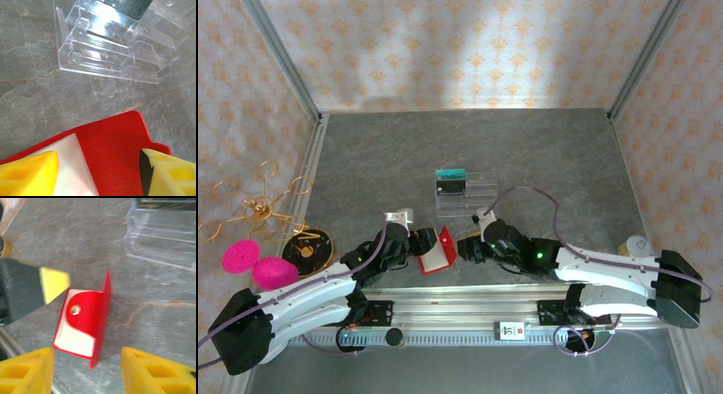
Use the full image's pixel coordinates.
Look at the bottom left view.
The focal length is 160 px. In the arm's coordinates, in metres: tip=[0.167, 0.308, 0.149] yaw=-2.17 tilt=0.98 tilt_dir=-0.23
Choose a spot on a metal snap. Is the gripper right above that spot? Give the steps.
Metal snap: at (74, 309)
Spot straight below the gripper: (139, 361)
Gap right in the image ≈ -0.055 m
Gap up in the image ≈ 0.059 m
Image right, in the arm's axes = (cos(yaw), sin(yaw)) = (cos(-2.17), sin(-2.17)) = (-0.564, -0.826)
Image up, in the arm's axes = (-sin(yaw), cos(yaw)) = (0.826, -0.564)
Move = gap right · image right + gap up · image up = -0.055 · (-0.564, -0.826) + 0.059 · (0.826, -0.564) = (0.080, 0.012) m
Target = tip + move = (0.167, 0.308) + (0.080, 0.012) = (0.247, 0.320) m
Length of the move = √(0.080² + 0.012²) = 0.081 m
Lined up (within 0.02 m)? 0.081 ≥ 0.02, so no
